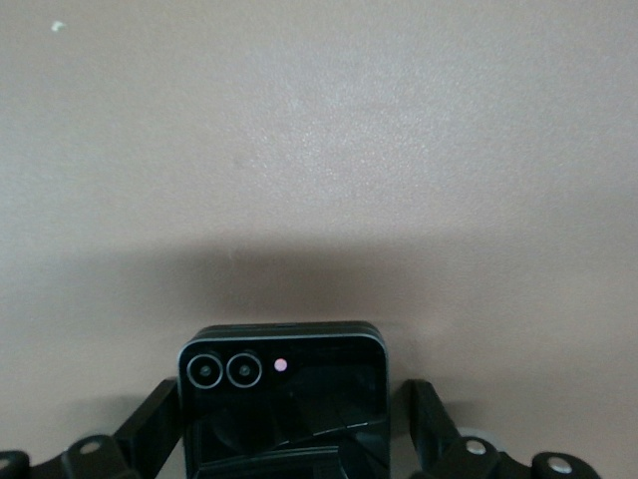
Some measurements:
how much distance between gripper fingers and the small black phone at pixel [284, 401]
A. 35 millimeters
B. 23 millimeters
A. 35 millimeters
